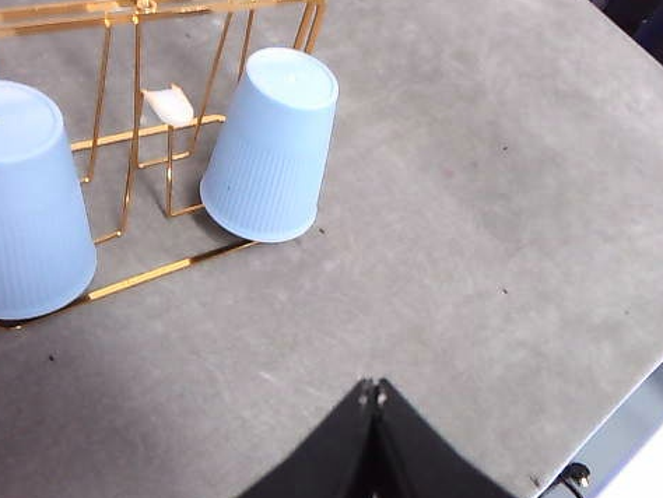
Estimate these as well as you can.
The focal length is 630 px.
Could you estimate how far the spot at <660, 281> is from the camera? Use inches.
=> approx. 24 inches
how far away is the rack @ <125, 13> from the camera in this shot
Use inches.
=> approx. 13 inches
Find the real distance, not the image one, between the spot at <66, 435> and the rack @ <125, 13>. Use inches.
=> approx. 9 inches
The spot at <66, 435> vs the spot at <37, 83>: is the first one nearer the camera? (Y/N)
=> Y
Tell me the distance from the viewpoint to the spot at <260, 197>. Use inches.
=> approx. 17 inches
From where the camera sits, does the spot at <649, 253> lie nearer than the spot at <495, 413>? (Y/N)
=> N
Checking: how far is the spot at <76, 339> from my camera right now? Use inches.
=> approx. 16 inches
